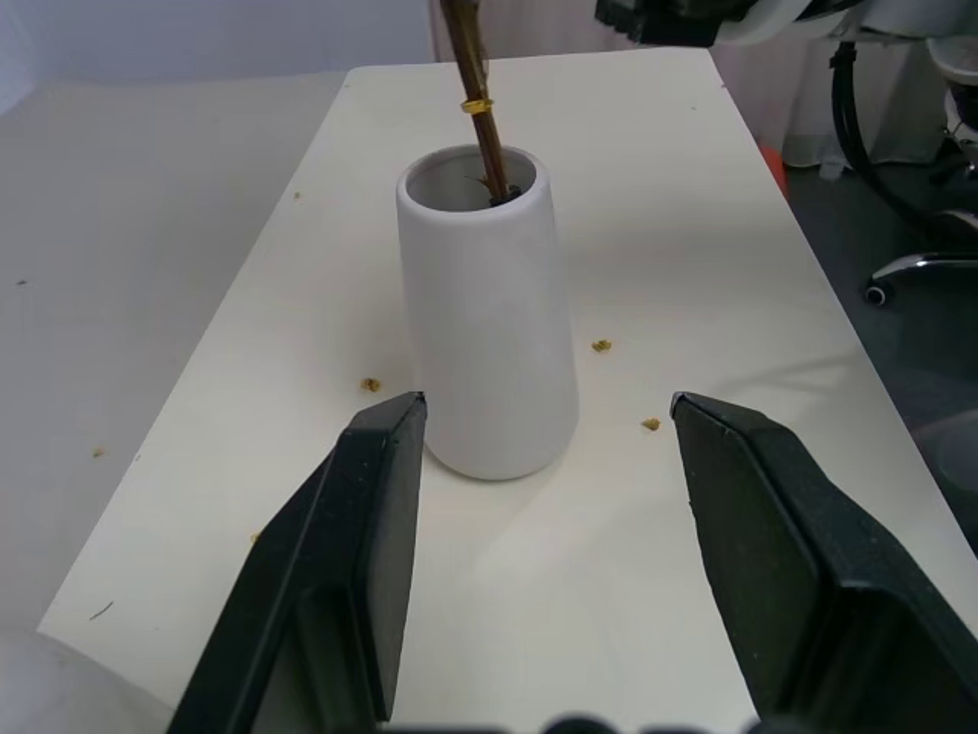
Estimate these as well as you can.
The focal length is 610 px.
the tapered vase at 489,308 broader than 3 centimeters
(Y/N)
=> Y
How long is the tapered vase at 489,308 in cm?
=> 13.0
